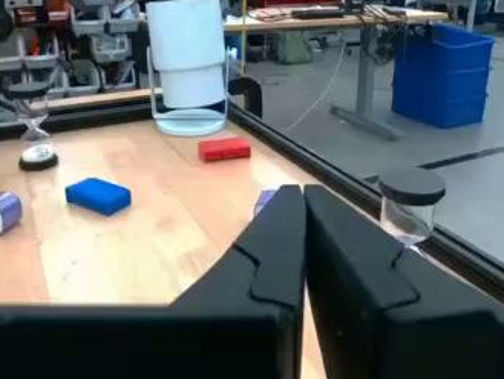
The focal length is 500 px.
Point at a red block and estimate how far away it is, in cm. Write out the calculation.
Position in the image: (216, 149)
Edge pixels: (199, 151), (250, 147)
Size in the image = √((250 − 199)² + (151 − 147)²) = 51 px
Physical size ≈ 6.4 cm
Depth = focal length × physical size / size in the image = 500 × 6.4 / 51 = 62.7 cm
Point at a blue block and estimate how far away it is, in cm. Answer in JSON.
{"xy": [94, 194], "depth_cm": 50.4}
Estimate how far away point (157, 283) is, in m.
0.40
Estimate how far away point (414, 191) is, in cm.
33.0
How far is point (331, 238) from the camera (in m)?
0.08
